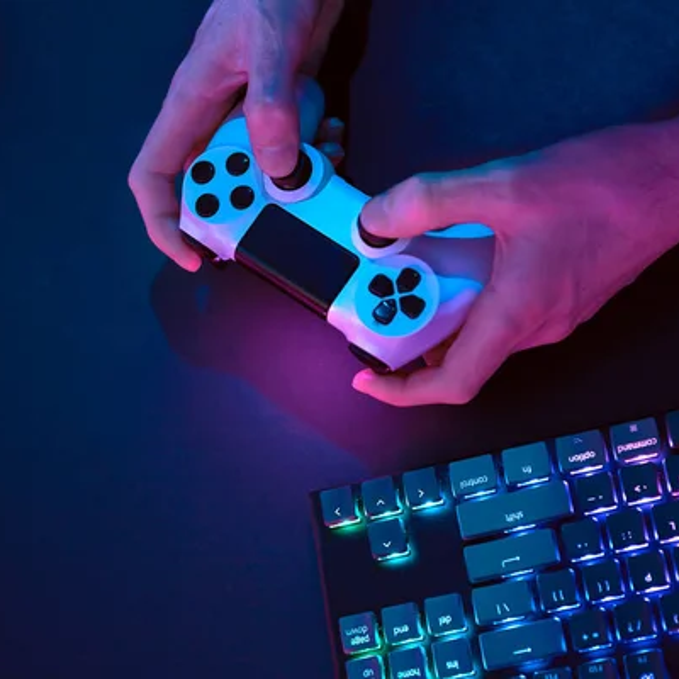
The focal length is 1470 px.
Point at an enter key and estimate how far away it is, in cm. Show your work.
Location: (511, 555)
Opposite edges: (465, 566), (555, 544)
Size in the image = sqrt((555 - 465)^2 + (566 - 544)^2) = 93 px
True size ≈ 4.1 cm
Distance = focal length * true size / size in the image = 1470 * 4.1 / 93 = 64.8 cm
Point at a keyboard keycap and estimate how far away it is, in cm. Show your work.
Location: (513, 510)
Opposite edges: (459, 523), (569, 498)
Size in the image = sqrt((569 - 459)^2 + (523 - 498)^2) = 113 px
True size ≈ 5.1 cm
Distance = focal length * true size / size in the image = 1470 * 5.1 / 113 = 66.3 cm
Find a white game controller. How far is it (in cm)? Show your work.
Location: (333, 248)
Opposite edges: (190, 167), (462, 319)
Size in the image = sqrt((462 - 190)^2 + (319 - 167)^2) = 312 px
True size ≈ 14.0 cm
Distance = focal length * true size / size in the image = 1470 * 14.0 / 312 = 66.0 cm
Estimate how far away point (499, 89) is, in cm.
72.3
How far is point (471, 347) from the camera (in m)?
0.65
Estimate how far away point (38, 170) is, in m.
0.75
